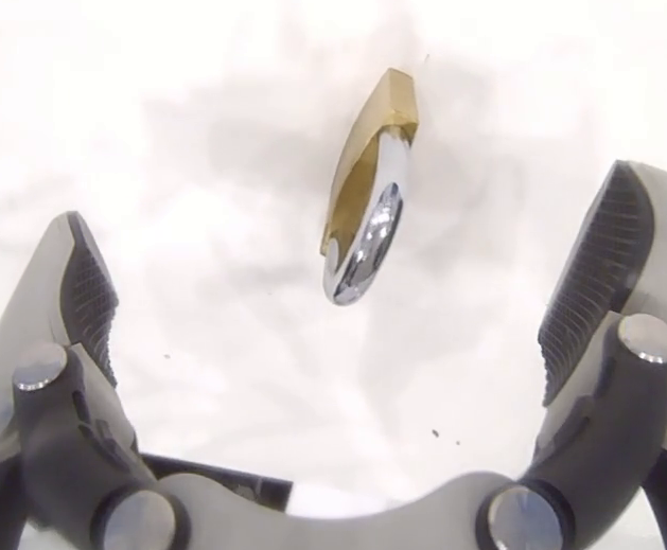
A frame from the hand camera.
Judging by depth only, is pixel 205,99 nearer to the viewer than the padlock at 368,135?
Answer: nope
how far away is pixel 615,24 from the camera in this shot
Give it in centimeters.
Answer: Roughly 12.1cm from the viewpoint.
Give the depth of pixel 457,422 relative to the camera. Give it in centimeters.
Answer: I'd estimate 22.3cm.
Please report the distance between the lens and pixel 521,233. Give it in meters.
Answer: 0.163m or so.
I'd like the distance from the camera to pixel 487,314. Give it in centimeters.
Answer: The depth is 18.5cm.
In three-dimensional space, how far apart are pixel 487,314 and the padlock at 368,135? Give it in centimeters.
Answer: That's roughly 9.5cm.
